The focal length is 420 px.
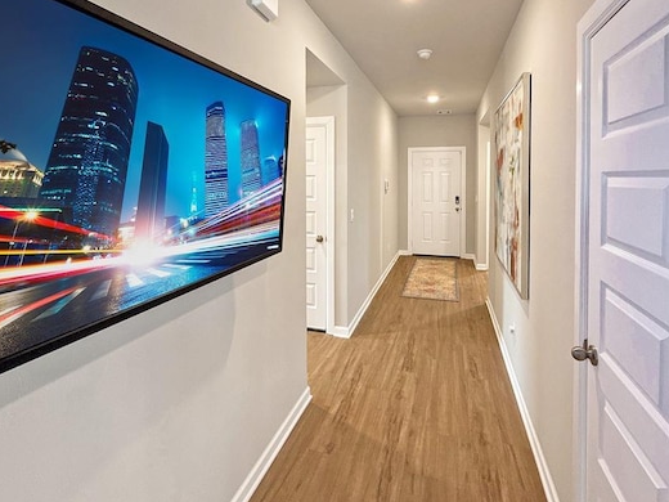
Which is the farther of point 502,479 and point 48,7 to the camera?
point 502,479

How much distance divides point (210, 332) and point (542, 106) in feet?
5.83

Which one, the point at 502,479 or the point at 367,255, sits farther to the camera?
the point at 367,255

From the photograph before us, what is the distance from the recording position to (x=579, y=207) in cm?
139

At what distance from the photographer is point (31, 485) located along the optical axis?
3.10 ft

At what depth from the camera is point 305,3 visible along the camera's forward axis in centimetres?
246

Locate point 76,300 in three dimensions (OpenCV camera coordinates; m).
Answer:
(-0.55, 0.10, 0.92)

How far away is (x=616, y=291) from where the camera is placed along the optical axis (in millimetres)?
1162

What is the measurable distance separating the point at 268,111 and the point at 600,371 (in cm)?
147

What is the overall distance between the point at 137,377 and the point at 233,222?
1.91 ft

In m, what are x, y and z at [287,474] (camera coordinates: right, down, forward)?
(-0.22, 1.07, 2.08)

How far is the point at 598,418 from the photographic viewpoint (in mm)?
1307

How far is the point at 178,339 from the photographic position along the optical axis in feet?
4.64

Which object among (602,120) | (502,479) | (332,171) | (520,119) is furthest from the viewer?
(332,171)

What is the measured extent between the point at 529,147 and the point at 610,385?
55.3 inches

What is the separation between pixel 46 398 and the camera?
96 centimetres

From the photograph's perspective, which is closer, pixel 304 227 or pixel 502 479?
pixel 502 479

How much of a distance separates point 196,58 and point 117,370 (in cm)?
89

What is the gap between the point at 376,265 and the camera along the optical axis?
5272mm

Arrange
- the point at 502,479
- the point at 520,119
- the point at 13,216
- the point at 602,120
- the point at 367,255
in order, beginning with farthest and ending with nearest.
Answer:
the point at 367,255
the point at 520,119
the point at 502,479
the point at 602,120
the point at 13,216

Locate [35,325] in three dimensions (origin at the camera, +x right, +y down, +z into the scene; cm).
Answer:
(-57, 14, 83)

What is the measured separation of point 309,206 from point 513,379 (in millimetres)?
2097

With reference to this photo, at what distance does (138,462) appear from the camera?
1264 millimetres
